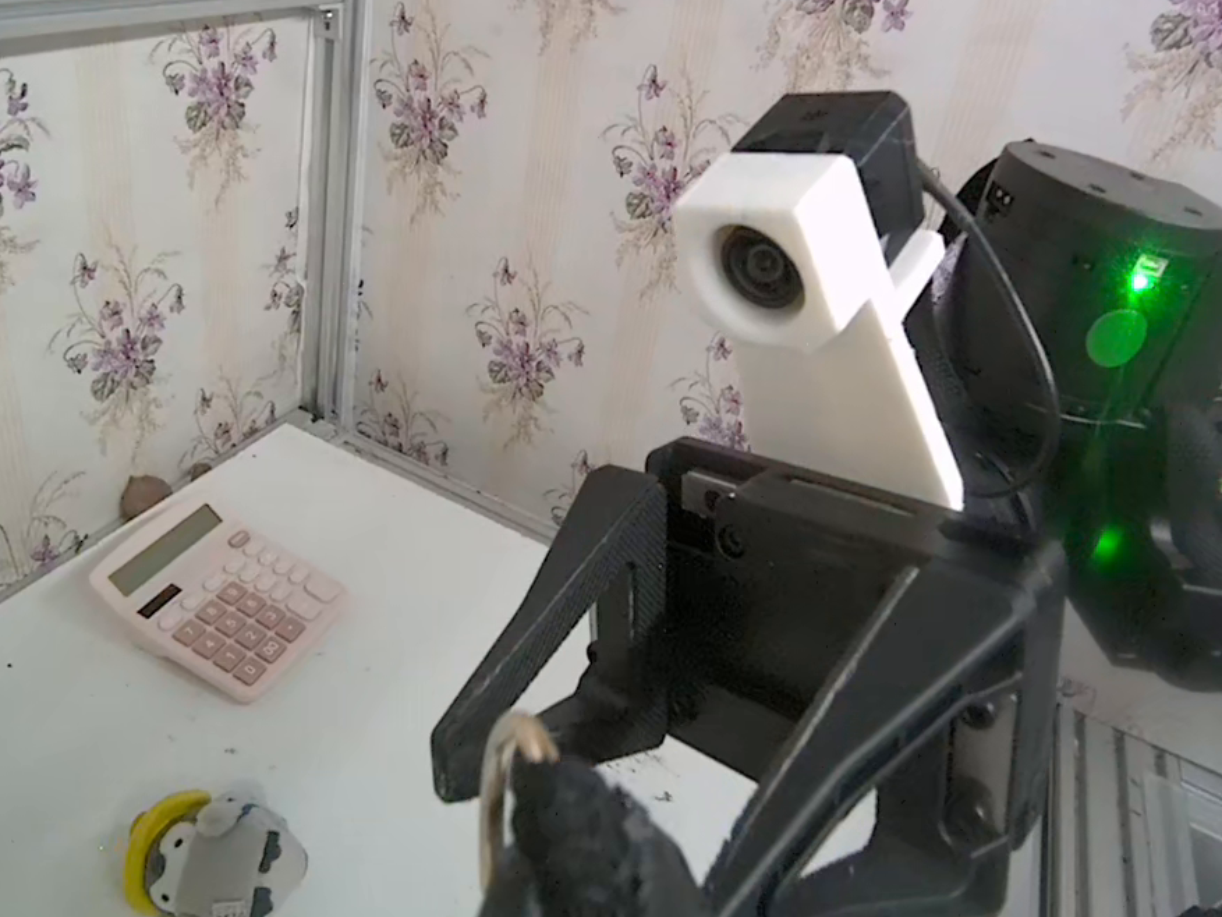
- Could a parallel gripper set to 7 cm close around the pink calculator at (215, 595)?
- no
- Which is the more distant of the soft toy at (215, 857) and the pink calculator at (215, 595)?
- Farther: the pink calculator
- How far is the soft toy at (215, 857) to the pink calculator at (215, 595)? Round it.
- The distance is about 9 in.
